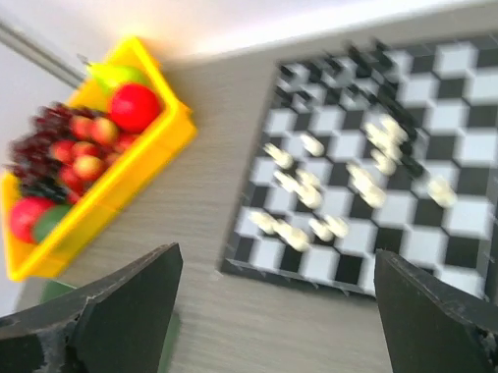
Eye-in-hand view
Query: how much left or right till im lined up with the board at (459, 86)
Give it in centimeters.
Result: Right 17.1 centimeters
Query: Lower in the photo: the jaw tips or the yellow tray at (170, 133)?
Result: The jaw tips
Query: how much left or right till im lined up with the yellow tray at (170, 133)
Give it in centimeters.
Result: Left 15.3 centimeters
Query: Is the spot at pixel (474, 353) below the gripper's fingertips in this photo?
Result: Yes
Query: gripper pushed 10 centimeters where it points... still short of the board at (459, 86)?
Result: Yes
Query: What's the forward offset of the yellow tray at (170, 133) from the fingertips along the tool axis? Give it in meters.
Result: 0.339 meters
